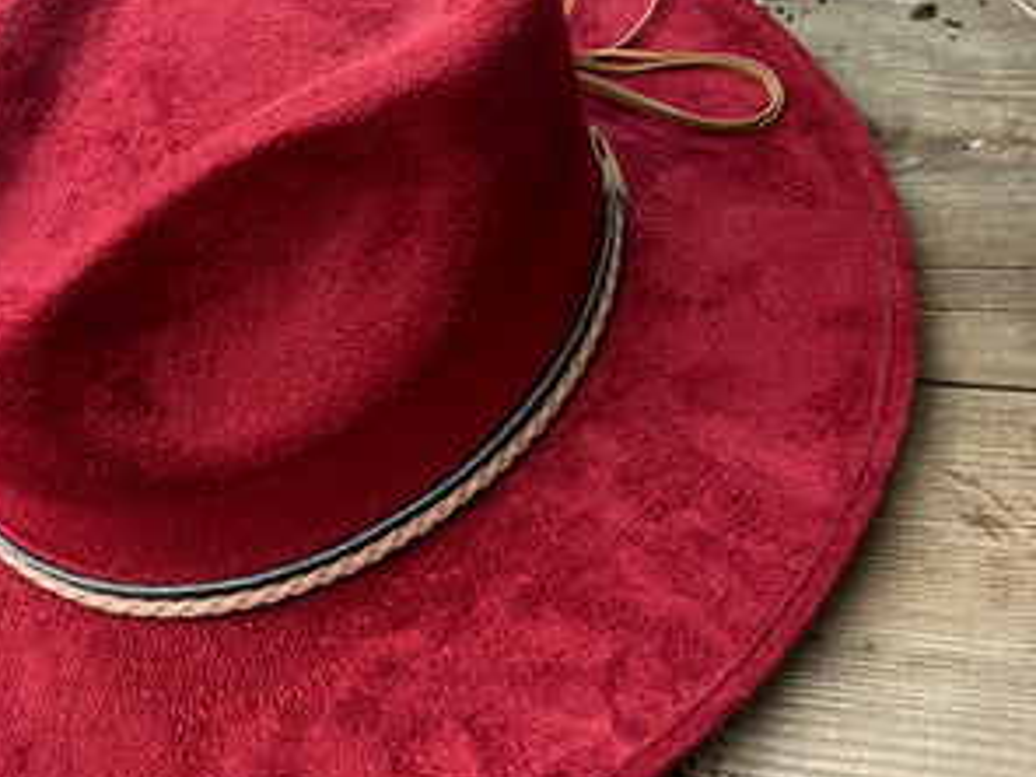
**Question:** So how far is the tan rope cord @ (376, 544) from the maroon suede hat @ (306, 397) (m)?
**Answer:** 0.06 m.

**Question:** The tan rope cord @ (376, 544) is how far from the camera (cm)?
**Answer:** 64 cm.

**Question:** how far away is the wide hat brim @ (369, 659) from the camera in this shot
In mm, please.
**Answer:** 642 mm.

